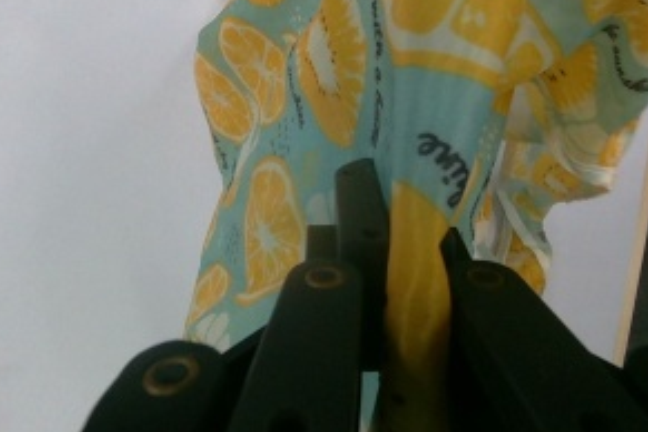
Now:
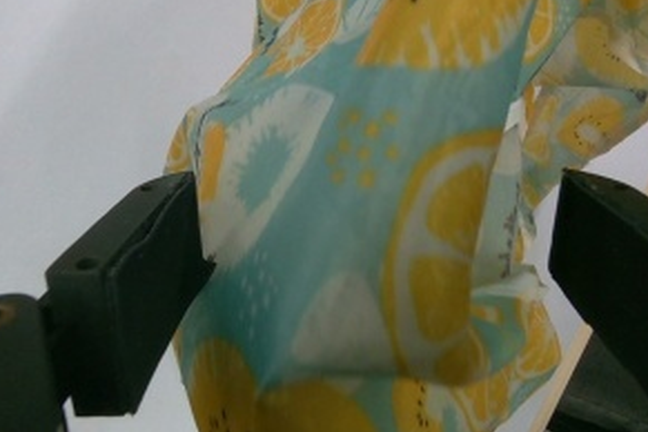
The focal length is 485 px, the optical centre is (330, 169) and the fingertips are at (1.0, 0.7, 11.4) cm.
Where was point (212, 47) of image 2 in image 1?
[177, 168]
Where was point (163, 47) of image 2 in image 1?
[127, 184]
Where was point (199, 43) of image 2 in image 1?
[161, 168]
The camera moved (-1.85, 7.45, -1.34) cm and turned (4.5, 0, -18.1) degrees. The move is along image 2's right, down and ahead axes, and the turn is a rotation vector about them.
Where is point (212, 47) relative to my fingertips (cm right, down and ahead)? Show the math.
Match in image 1: (177, 168)
Lens distortion: small
With the camera's turn undone = (177, 168) rotated by (-4.5, 0, 18.1) degrees = (179, 158)
Shift in y = 158 - 47 = 111 px
Pixels from centre = 158 - 169 = -11 px
Depth = (focal length * move down - pixels from centre * move ahead) / shift = (485 * 7.45 - (-11) * (-1.34)) / 111 = (3613.25 - 14.74) / 111 = 3598.51 / 111 = 32.4 cm
Right of the camera = (x - centre x) * depth / focal length = (212 - 330) * 32.4 / 485 = -7.9 cm
Down from the camera = (y - centre y) * depth / focal length = (47 - 169) * 32.4 / 485 = -8.2 cm
Offset = (right, down, depth) - fingertips = (-7.9, -8.2, 32.4) - (1.0, 0.7, 11.4) = (-8.9, -8.9, 21.0) cm
Between the fingers? no
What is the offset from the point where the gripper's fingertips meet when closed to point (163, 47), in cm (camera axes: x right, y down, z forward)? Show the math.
Match in image 1: (127, 184)
Lens distortion: small
With the camera's turn undone = (127, 184) rotated by (-4.5, 0, 18.1) degrees = (126, 158)
Shift in y = 158 - 47 = 111 px
Pixels from centre = 158 - 169 = -11 px
Depth = (focal length * move down - pixels from centre * move ahead) / shift = (485 * 7.45 - (-11) * (-1.34)) / 111 = (3613.25 - 14.74) / 111 = 3598.51 / 111 = 32.4 cm
Right of the camera = (x - centre x) * depth / focal length = (163 - 330) * 32.4 / 485 = -11.2 cm
Down from the camera = (y - centre y) * depth / focal length = (47 - 169) * 32.4 / 485 = -8.2 cm
Offset = (right, down, depth) - fingertips = (-11.2, -8.2, 32.4) - (1.0, 0.7, 11.4) = (-12.2, -8.9, 21.0) cm
Between the fingers? no
